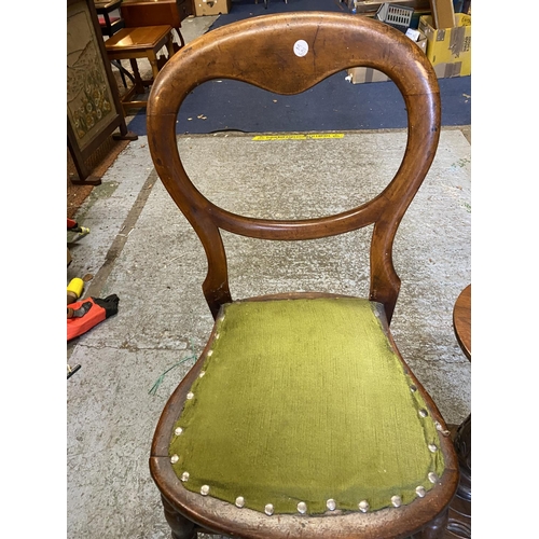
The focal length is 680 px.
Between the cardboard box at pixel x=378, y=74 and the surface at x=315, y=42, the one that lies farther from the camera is the cardboard box at pixel x=378, y=74.
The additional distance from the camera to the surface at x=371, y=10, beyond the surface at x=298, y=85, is 1.5 m.
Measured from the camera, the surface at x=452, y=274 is 1.8 m away.
